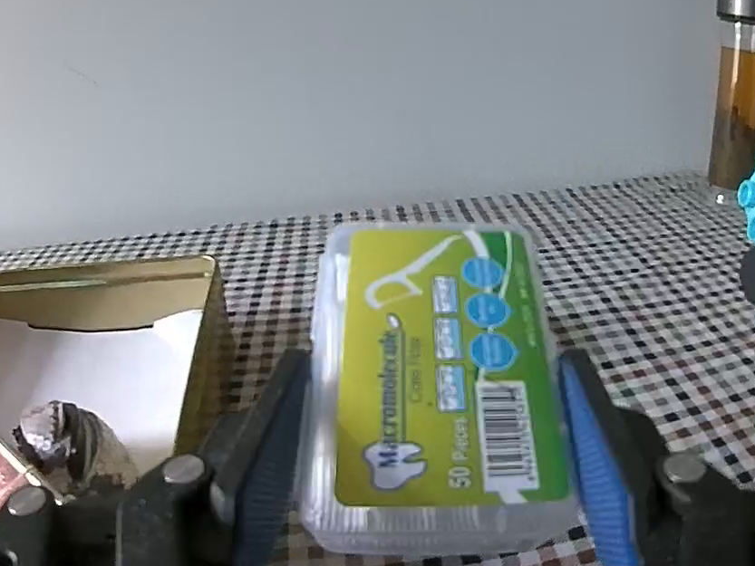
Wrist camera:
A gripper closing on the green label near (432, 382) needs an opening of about 4.2 centimeters.
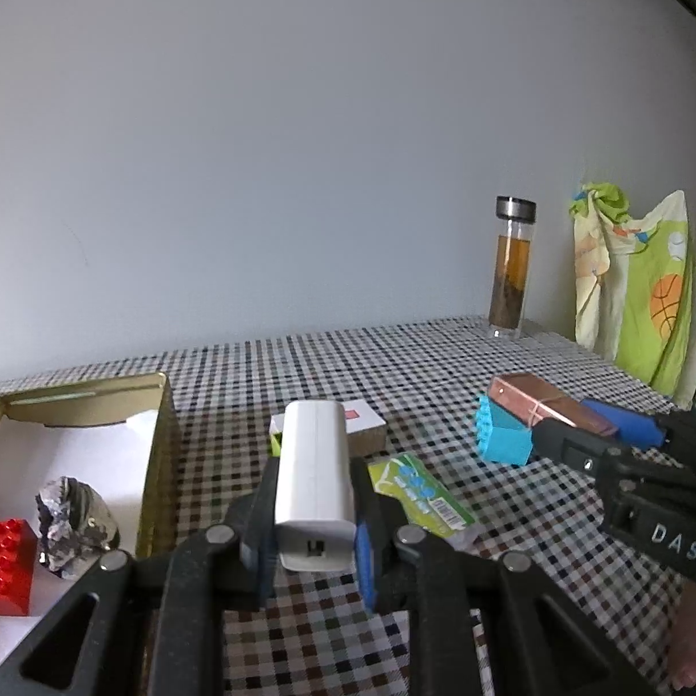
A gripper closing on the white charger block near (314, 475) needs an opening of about 2.1 centimeters.
